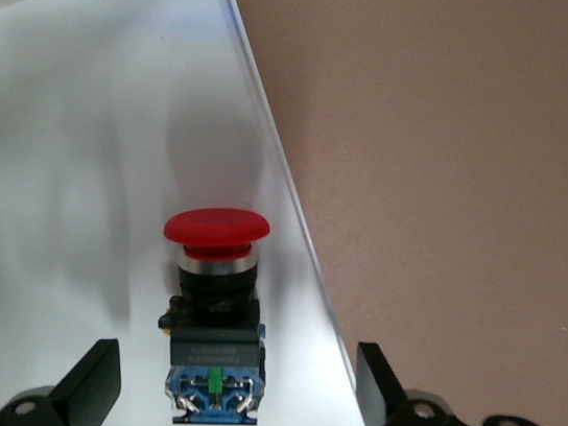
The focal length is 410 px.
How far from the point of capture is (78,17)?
15.5 cm

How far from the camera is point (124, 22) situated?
6.15 inches

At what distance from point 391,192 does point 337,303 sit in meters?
0.099

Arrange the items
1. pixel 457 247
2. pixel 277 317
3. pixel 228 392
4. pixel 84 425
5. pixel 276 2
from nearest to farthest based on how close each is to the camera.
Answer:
pixel 84 425, pixel 228 392, pixel 277 317, pixel 276 2, pixel 457 247

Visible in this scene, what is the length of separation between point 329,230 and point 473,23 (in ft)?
0.625

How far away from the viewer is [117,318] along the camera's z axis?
174mm

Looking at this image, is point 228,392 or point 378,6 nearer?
point 228,392

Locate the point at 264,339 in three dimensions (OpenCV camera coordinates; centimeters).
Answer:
(-0.8, 5.4, 17.3)

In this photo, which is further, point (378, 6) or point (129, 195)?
point (378, 6)

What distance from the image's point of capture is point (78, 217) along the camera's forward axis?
0.549 feet

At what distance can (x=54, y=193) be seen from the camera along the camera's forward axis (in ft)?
0.543

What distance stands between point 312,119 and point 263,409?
0.209 meters

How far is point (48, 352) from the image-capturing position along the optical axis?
0.576ft

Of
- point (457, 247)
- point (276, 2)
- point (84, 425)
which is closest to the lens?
point (84, 425)

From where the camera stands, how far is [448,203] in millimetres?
323

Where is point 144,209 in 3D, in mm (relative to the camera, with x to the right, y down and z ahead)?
(-58, -2, 167)

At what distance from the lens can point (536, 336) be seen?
13.44 inches

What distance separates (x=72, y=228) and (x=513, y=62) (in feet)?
1.062

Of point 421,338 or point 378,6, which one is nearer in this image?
point 378,6

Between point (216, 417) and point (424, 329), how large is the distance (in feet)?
0.767

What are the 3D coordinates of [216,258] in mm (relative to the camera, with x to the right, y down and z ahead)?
(-24, 16, 142)

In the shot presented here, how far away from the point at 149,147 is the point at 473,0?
27.5cm

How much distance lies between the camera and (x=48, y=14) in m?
0.155
